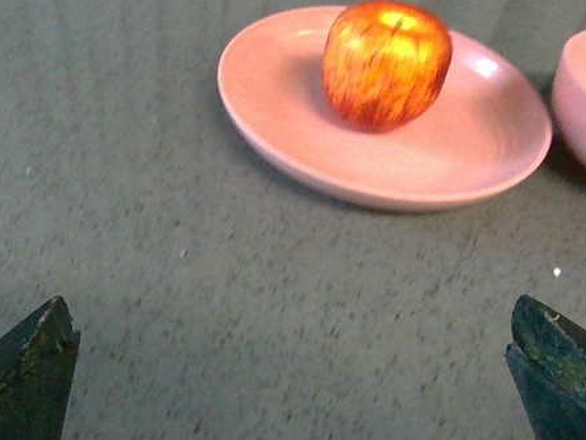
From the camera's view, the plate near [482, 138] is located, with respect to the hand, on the right.
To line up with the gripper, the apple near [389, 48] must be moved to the left in this image.
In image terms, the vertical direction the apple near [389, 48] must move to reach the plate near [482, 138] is down.
